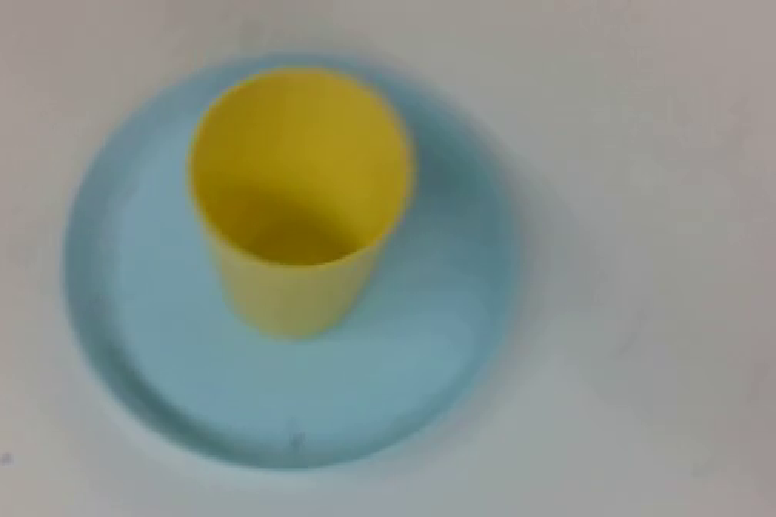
Is the plate near (242, 396) narrow enough for the fingers, given they open to 500 mm? -> yes
Looking at the frame, which way is the plate near (242, 396) from the cup, up or down? -> down
